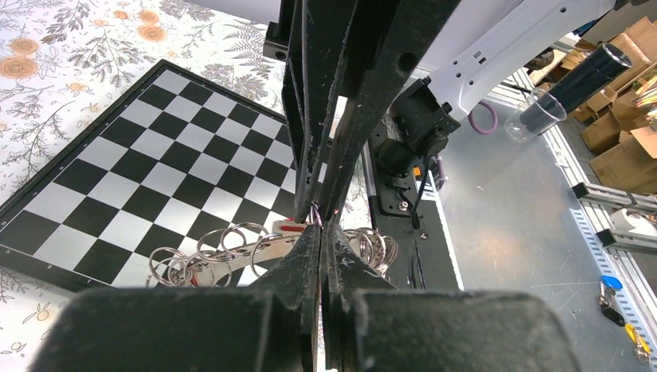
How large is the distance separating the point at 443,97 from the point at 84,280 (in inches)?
17.03

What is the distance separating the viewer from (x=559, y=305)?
0.524 metres

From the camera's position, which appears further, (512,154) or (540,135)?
(540,135)

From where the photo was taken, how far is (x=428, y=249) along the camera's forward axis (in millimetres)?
485

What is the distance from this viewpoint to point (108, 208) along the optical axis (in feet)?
1.120

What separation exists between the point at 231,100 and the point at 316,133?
15.07 inches

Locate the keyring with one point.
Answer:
(261, 244)

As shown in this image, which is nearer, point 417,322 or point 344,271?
point 417,322

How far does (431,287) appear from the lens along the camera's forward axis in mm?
454

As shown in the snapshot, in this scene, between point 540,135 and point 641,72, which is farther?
point 641,72

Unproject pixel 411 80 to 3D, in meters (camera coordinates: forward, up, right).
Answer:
(0.713, 0.233, 0.175)

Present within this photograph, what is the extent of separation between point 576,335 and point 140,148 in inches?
26.27

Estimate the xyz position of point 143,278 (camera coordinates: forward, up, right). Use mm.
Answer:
(320, -86, -180)

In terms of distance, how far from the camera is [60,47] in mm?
445

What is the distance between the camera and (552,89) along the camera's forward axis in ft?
2.388

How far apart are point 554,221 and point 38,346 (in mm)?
772

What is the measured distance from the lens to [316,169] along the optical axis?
0.143 m

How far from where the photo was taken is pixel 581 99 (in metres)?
0.700
